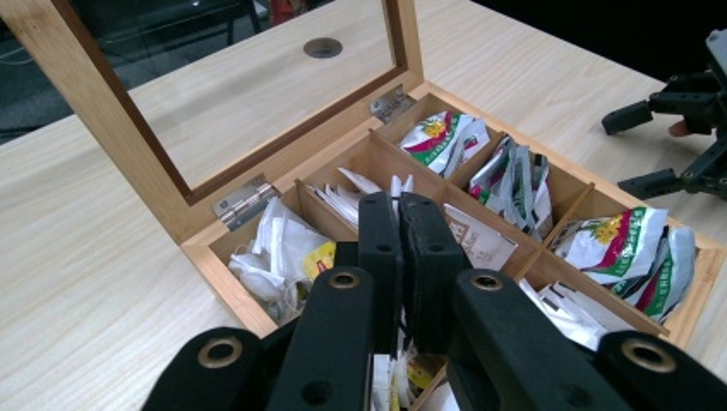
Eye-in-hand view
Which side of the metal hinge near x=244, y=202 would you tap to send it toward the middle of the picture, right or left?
left
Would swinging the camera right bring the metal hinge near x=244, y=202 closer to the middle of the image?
no
